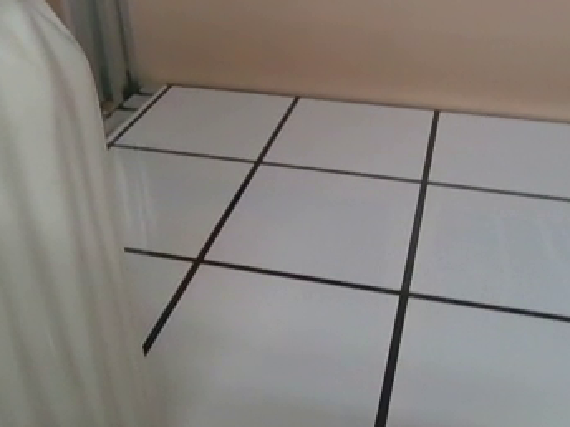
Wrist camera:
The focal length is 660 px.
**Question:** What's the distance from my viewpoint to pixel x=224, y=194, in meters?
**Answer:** about 0.375 m

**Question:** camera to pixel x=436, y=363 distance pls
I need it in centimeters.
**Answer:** about 26.4 cm

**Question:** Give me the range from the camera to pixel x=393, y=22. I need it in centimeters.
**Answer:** about 47.2 cm

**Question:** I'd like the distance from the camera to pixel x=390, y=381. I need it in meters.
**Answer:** about 0.256 m

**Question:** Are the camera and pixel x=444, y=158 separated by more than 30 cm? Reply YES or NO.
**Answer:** YES

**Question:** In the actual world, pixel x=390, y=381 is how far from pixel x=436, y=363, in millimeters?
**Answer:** about 22 mm

